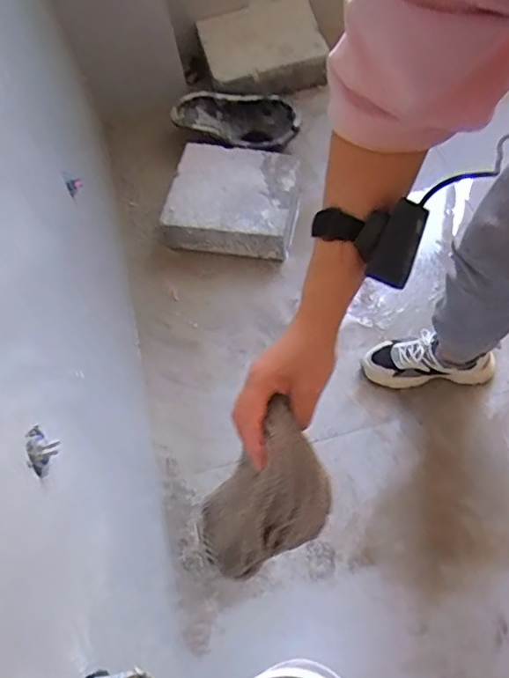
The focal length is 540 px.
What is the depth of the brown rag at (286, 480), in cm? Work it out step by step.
Edge pixels: (310, 442), (224, 576)
Actual span: about 14.5 cm
Apparent span = sqrt((310 - 224)^2 + (576 - 442)^2) = 159 px
Depth = focal length * actual span / apparent span = 540 * 14.5 / 159 = 49.2 cm
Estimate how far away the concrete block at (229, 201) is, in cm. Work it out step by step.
Edge pixels: (167, 193), (299, 209)
Actual span: about 33.3 cm
Apparent span = sqrt((299 - 167)^2 + (209 - 193)^2) = 133 px
Depth = focal length * actual span / apparent span = 540 * 33.3 / 133 = 135.2 cm
